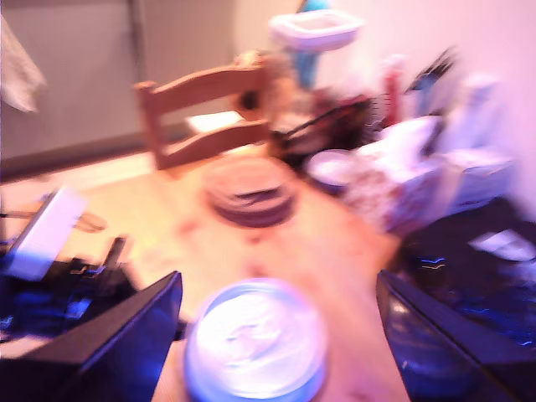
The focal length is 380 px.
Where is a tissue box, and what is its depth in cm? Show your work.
Position in the image: (389, 194)
Endpoints: (352, 173), (430, 202)
Size in pixels = sqrt((430 - 352)^2 + (202 - 173)^2) = 83 px
Real size ≈ 15.5 cm
Distance from the camera = focal length * real size / size in pixels = 380 * 15.5 / 83 = 71.0 cm
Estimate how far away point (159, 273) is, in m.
0.60
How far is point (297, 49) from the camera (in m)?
0.70
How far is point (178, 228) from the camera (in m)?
0.68
